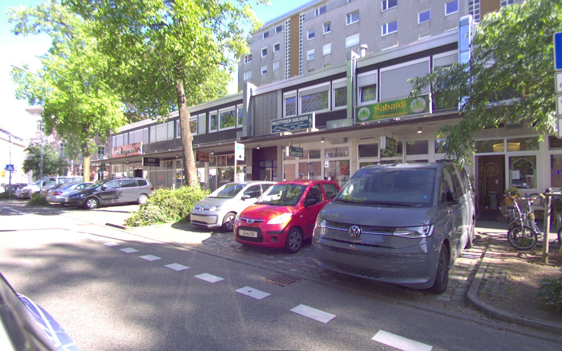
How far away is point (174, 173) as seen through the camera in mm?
24895

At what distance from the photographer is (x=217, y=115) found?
69.6 feet

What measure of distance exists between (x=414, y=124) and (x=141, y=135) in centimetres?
2616

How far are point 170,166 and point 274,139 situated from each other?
45.9 feet

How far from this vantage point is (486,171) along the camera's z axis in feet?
40.1

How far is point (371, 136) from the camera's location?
1385cm

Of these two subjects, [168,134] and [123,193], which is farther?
[168,134]

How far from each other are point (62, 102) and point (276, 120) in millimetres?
13856

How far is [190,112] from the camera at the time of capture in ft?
43.8

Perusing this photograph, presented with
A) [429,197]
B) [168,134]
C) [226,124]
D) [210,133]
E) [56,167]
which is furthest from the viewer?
[56,167]

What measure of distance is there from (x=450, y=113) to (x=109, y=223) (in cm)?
1258

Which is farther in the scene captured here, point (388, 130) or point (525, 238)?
point (388, 130)

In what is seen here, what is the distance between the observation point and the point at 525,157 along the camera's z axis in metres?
10.2

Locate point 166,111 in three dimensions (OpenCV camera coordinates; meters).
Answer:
(-4.81, -2.68, 12.81)

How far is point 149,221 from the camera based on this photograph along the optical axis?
32.8ft

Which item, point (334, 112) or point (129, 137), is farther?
point (129, 137)

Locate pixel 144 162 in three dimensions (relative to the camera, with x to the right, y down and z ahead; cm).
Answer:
(-1142, -102, 2523)

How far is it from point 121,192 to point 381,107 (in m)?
15.1

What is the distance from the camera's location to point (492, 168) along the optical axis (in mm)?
12120

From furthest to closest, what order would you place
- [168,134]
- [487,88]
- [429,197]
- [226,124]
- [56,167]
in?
[56,167], [168,134], [226,124], [487,88], [429,197]

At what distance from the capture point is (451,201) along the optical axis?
446 centimetres

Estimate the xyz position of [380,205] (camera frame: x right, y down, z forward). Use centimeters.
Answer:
(157, 45, 439)

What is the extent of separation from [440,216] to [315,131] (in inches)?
386
